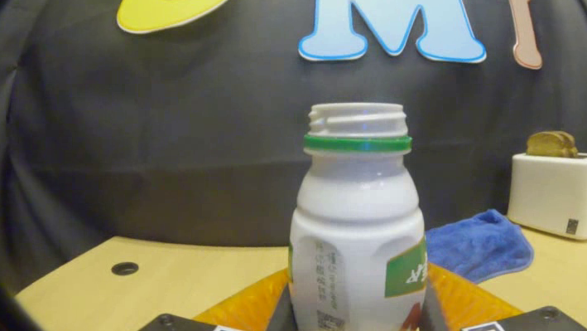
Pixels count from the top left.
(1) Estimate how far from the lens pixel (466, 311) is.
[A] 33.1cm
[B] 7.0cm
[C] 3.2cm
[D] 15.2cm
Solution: [B]
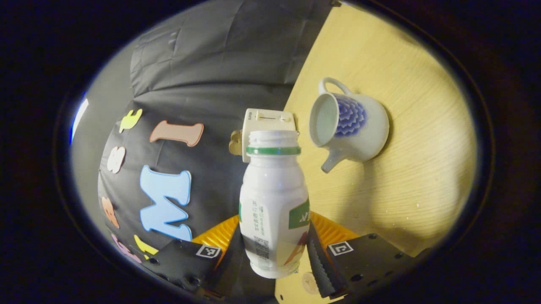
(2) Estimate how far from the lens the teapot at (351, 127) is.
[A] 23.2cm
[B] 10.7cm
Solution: [B]
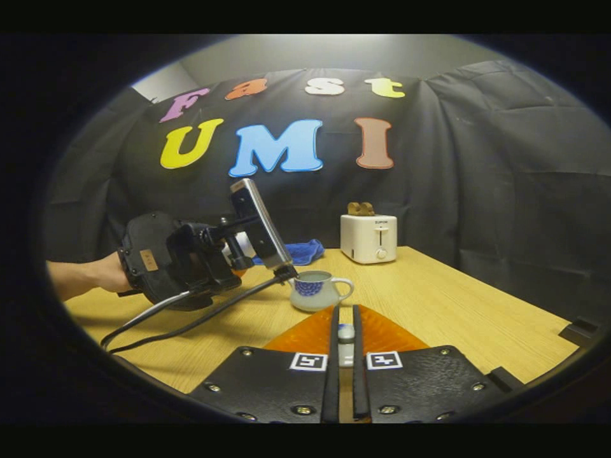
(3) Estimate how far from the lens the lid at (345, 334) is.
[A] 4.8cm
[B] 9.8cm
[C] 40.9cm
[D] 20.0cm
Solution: [B]
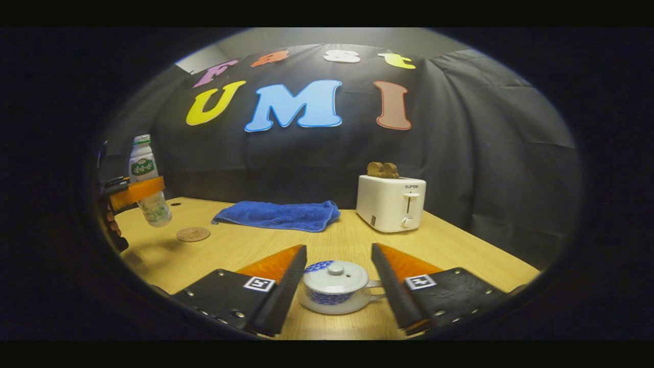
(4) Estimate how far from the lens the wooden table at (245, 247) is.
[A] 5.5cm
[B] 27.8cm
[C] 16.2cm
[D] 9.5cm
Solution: [B]
